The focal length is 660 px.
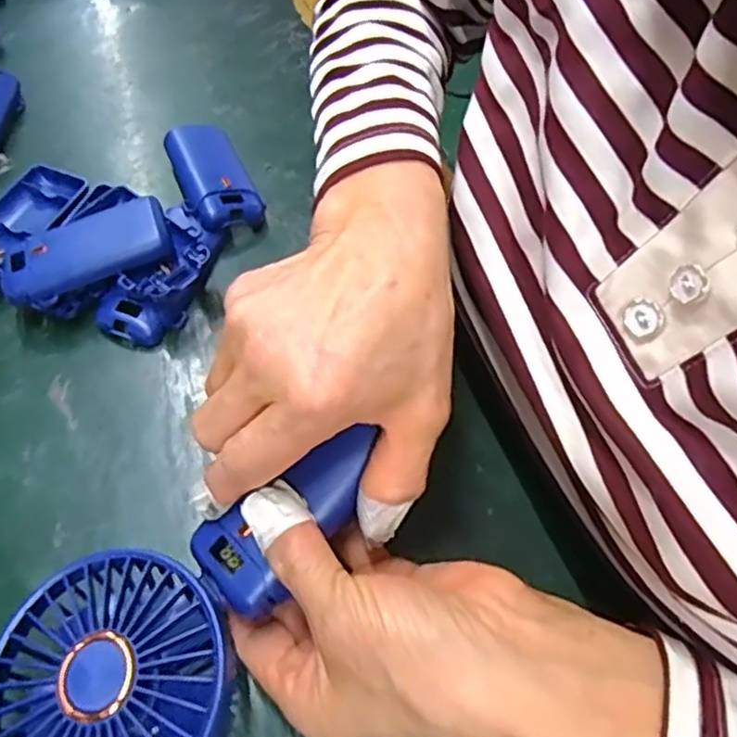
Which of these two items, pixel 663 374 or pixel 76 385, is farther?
pixel 76 385

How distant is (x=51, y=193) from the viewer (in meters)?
0.40

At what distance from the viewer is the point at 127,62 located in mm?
483

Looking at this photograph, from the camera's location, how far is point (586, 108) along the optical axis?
216 millimetres

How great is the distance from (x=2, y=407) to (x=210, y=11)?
384mm

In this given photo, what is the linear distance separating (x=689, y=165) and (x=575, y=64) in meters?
0.05

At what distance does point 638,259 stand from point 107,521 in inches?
9.72

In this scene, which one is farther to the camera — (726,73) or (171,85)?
(171,85)

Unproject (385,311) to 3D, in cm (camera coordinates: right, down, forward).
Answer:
(0.5, -2.0, 22.4)

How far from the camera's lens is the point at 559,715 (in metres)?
0.20

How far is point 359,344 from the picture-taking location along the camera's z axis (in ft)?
0.72

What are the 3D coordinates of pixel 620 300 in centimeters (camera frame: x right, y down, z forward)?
(8.1, -2.3, 22.3)

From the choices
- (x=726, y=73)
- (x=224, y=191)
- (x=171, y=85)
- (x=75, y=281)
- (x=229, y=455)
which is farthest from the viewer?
(x=171, y=85)

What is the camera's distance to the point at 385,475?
0.24m

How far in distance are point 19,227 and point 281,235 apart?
16.4 cm

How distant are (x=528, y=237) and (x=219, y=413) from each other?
134 millimetres

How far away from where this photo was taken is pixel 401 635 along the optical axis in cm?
20.8

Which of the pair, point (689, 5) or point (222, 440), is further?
point (222, 440)

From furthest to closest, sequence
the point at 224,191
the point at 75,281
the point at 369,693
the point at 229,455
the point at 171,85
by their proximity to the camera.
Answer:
the point at 171,85 > the point at 224,191 > the point at 75,281 > the point at 229,455 > the point at 369,693

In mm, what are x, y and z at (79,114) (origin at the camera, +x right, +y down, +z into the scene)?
(-217, -191, 454)

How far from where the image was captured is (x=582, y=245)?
0.750ft

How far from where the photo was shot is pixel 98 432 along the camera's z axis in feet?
1.06

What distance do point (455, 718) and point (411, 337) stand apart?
0.11m
